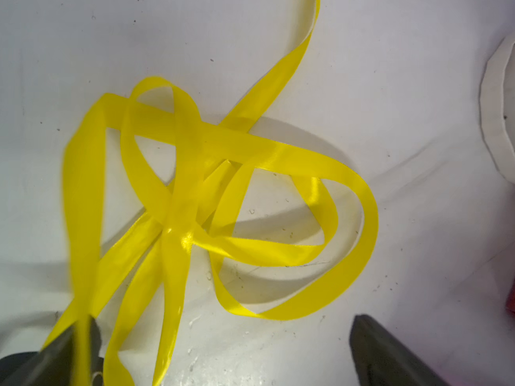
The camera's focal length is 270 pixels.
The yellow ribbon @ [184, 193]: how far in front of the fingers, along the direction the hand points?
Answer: 9.6 cm
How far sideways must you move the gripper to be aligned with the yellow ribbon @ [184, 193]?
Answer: 3.0 cm to the left
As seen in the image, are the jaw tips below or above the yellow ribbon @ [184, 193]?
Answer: below
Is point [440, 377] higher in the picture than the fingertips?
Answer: no
